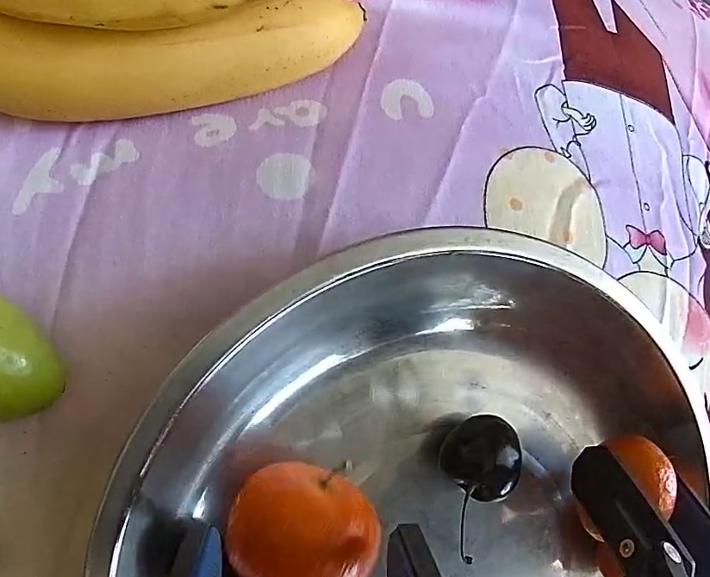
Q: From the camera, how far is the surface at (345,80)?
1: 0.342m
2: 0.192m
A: 2
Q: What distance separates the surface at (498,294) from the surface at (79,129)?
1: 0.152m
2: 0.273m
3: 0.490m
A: 1
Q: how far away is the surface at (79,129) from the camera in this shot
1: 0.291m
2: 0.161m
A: 2
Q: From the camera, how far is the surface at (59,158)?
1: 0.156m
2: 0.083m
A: 1
